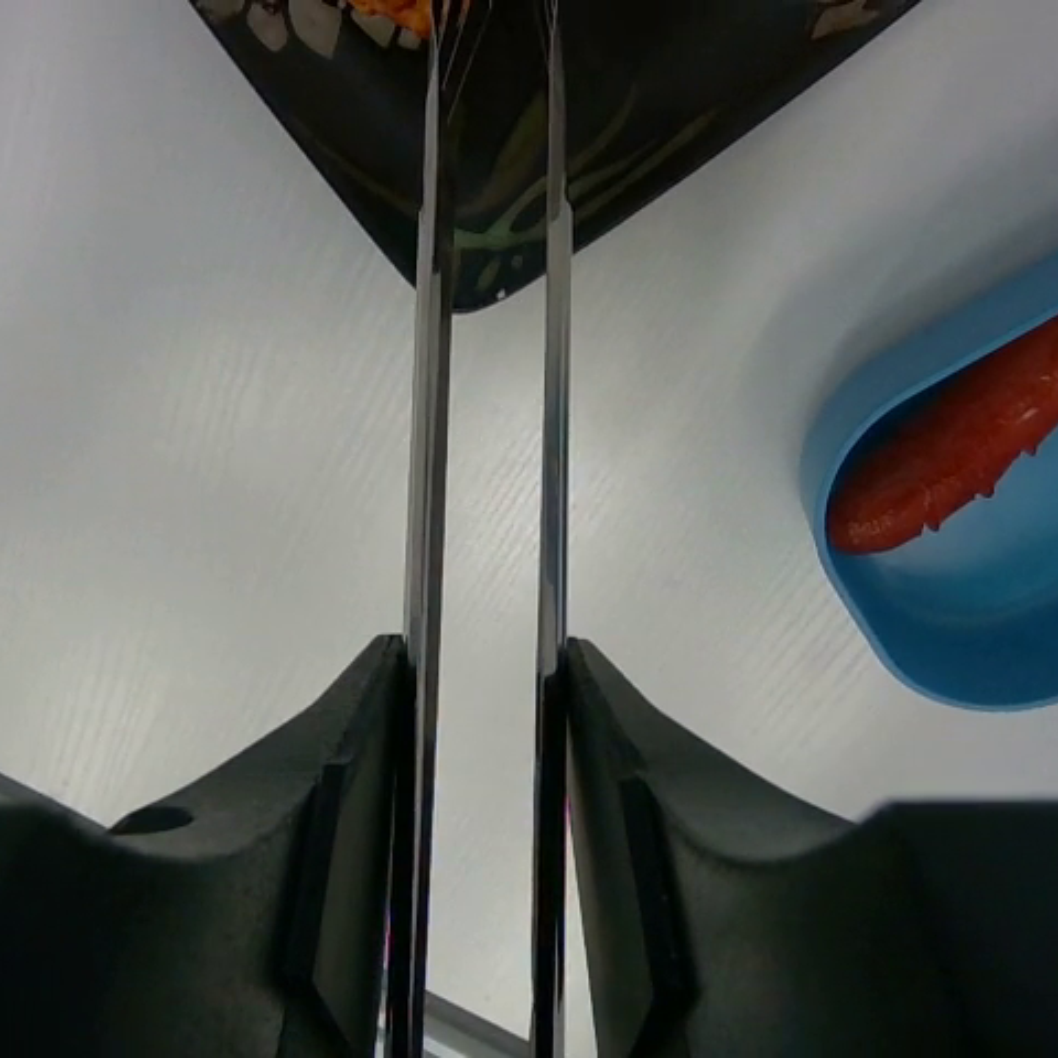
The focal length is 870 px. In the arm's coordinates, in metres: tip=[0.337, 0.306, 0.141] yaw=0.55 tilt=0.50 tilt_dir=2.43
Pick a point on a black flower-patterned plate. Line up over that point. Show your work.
Black flower-patterned plate: at (671, 78)
Spot straight below the gripper: (555, 439)
Gap right in the picture: about 0.029 m
Gap up in the picture: about 0.097 m
Picture right, in the arm's axes = (cos(yaw), sin(yaw)) = (cos(0.55), sin(0.55)) = (0.853, 0.523)
Picture up, in the arm's axes = (-sin(yaw), cos(yaw)) = (-0.523, 0.853)
Move = gap right * picture right + gap up * picture up = 0.029 * (0.853, 0.523) + 0.097 * (-0.523, 0.853) = (-0.026, 0.098) m
New position = tip + move = (0.337, 0.306) + (-0.026, 0.098) = (0.311, 0.404) m
Distance to move = sqrt((-0.026)^2 + 0.098^2) = 0.101 m
Lined up to begin with (within 0.02 m)? 0.101 >= 0.02, so no
